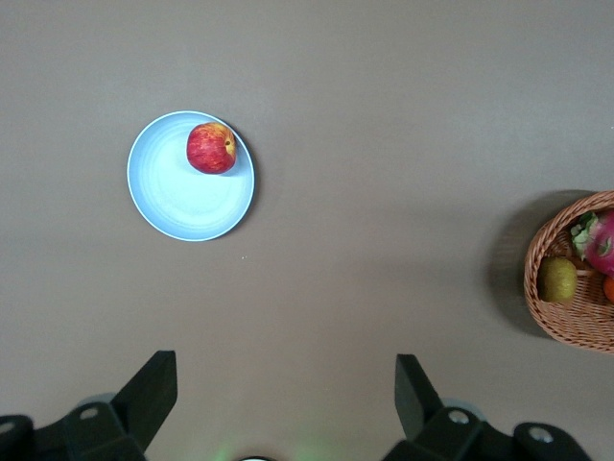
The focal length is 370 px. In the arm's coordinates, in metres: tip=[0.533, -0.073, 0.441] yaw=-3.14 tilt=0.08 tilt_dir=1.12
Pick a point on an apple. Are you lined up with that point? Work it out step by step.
Apple: pixel (211, 147)
Going straight down, the gripper lands at: (313, 228)
Error right in the picture: about -0.137 m
Error up in the picture: about 0.126 m
Picture right, in the arm's axes = (cos(yaw), sin(yaw)) = (cos(-3.14), sin(-3.14)) = (-1.000, -0.002)
Picture up, in the arm's axes = (-sin(yaw), cos(yaw)) = (0.002, -1.000)
Move = error right * picture right + error up * picture up = -0.137 * (-1.000, -0.002) + 0.126 * (0.002, -1.000) = (0.137, -0.126) m
New position = tip + move = (0.533, -0.073) + (0.137, -0.126) = (0.670, -0.199) m
Distance to move = sqrt(0.137^2 + (-0.126)^2) = 0.186 m
Lined up (within 0.02 m)? 0.186 >= 0.02, so no
